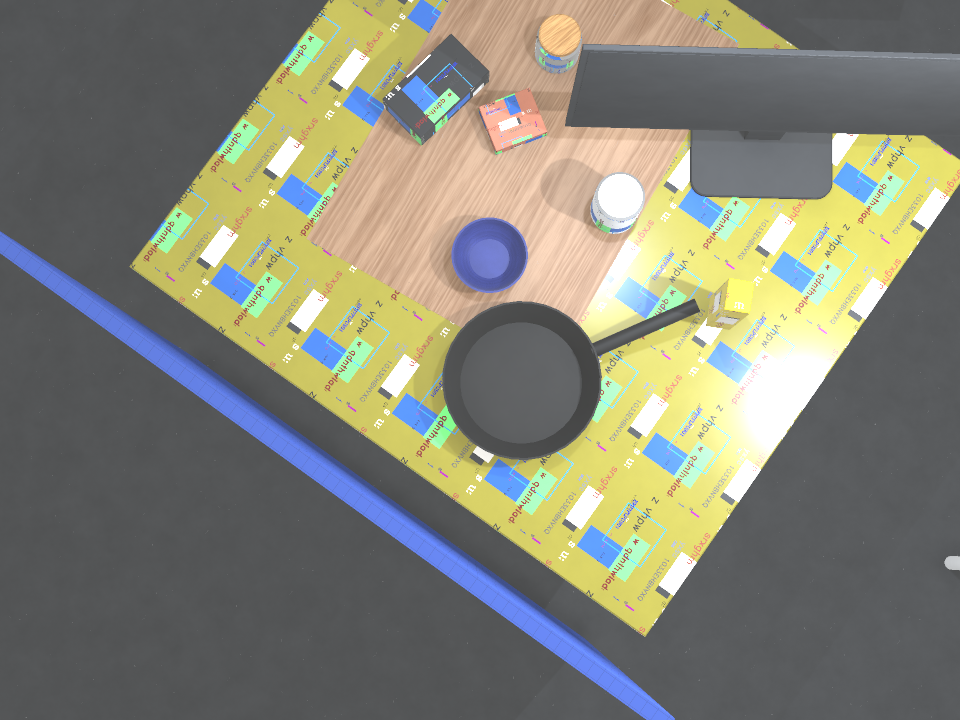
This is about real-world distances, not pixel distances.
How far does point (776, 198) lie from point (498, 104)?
45.4cm

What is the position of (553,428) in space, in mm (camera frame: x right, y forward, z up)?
(112, 2461, -104)

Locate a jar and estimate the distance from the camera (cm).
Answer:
(558,43), 243.0 cm

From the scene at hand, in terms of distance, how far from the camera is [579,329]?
95.97 inches

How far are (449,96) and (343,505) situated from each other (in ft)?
3.746

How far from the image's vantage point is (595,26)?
2.534 metres

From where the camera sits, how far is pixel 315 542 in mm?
3324

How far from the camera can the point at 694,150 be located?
250.3cm

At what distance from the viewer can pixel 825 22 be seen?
3450 mm

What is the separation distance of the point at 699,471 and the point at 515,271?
0.414 m

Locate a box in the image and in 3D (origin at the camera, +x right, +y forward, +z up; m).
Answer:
(436, 89), at (-0.066, 2.464, 0.412)

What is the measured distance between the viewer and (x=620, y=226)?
2436 mm

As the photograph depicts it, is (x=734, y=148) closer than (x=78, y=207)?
Yes

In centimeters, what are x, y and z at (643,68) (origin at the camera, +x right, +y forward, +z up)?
(21.3, 210.9, 38.0)

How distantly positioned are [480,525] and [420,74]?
1165 millimetres

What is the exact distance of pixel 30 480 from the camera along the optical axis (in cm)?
333.5

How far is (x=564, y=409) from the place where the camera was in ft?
8.084

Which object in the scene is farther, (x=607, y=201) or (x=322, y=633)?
(x=322, y=633)

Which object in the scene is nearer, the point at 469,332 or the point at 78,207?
the point at 469,332
